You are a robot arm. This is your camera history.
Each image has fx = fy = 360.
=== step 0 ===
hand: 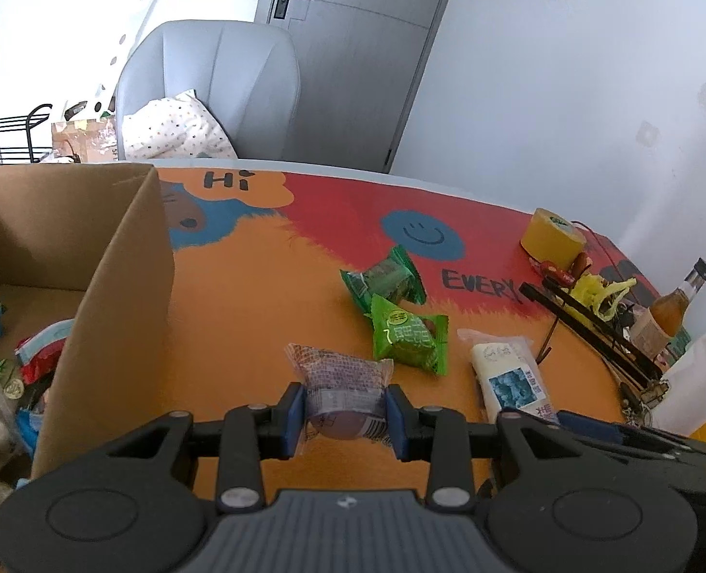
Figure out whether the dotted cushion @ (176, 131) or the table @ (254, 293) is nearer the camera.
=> The table.
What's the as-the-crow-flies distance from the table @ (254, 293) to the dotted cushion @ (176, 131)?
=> 68.8 centimetres.
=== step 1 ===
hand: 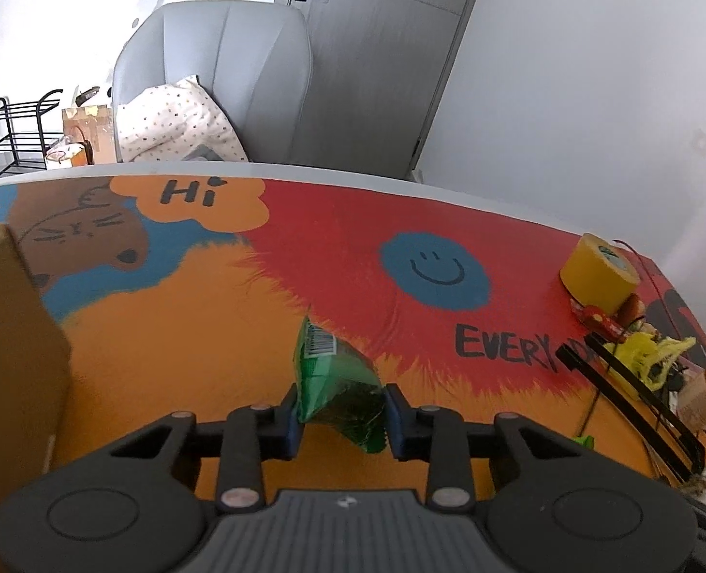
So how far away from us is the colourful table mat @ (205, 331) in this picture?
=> 19.7 centimetres.
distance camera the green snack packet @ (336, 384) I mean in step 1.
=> 12.2 centimetres.
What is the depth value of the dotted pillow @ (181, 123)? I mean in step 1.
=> 66.2 centimetres.
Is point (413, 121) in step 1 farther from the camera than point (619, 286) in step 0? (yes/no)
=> Yes.
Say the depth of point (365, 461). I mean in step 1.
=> 16.5 centimetres.
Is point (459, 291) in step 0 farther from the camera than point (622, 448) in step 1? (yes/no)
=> Yes.
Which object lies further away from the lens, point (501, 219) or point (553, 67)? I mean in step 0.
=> Point (553, 67).
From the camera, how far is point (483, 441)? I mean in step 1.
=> 9.4 centimetres.
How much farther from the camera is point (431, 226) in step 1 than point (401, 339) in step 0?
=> 10.6 centimetres.
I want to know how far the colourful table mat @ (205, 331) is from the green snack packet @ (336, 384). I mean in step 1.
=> 11.0 centimetres.
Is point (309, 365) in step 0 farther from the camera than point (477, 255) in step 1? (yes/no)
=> No.
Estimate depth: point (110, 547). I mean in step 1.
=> 3.6 centimetres.
